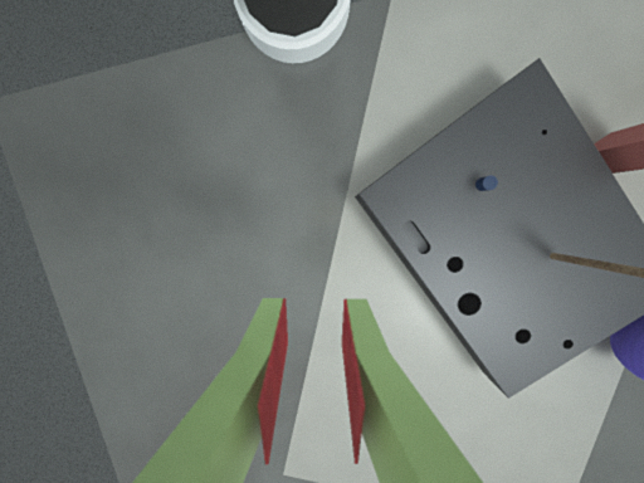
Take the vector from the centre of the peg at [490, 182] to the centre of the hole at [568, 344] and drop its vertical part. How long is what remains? about 144 millimetres
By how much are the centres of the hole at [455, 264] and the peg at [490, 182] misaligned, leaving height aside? about 62 millimetres
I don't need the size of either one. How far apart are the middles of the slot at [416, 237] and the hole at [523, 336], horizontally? about 115 millimetres
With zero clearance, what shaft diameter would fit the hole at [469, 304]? about 19 millimetres
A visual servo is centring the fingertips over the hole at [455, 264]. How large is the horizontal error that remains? about 102 millimetres
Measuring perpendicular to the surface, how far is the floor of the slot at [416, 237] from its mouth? about 6 millimetres
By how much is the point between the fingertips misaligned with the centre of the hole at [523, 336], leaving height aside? about 166 millimetres
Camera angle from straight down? about 7°
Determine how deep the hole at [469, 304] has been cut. about 19 millimetres
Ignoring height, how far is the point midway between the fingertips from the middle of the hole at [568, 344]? about 201 millimetres
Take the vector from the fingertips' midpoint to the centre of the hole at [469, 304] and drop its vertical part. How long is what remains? about 118 millimetres
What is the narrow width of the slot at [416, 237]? about 10 millimetres
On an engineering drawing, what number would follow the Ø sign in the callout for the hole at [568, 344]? about 8 millimetres
